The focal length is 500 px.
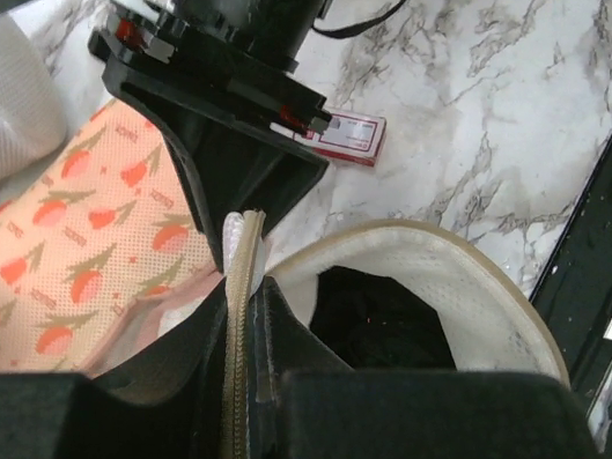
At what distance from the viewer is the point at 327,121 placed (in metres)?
0.22

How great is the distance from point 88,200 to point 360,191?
0.22m

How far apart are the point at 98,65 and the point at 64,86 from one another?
4.1 centimetres

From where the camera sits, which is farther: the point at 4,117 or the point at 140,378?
the point at 4,117

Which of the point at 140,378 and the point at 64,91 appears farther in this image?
the point at 64,91

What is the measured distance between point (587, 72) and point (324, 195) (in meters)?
0.23

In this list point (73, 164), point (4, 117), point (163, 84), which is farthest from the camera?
point (73, 164)

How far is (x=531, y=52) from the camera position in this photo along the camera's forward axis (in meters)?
0.42

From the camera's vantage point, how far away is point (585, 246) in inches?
14.92

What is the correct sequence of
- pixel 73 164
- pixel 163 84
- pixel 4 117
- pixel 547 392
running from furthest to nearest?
1. pixel 73 164
2. pixel 4 117
3. pixel 163 84
4. pixel 547 392

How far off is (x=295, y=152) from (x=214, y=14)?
0.214 ft

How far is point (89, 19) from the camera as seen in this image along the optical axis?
1.617 ft

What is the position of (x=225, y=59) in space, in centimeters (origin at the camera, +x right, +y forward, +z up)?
(-3.1, 18.7, 6.4)

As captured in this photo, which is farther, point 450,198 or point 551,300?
point 450,198

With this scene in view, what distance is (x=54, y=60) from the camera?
19.21 inches

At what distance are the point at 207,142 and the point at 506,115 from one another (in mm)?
288

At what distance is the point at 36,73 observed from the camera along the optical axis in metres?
0.40

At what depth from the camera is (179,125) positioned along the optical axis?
196 millimetres

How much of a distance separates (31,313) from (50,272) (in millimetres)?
34

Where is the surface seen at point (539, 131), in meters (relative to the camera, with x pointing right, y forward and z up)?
(0.181, 0.403, 0.077)

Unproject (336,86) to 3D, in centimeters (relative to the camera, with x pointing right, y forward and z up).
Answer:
(2.5, 43.6, 12.4)

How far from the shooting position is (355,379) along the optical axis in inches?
1.34

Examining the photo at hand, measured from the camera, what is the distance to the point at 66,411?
0.03 meters
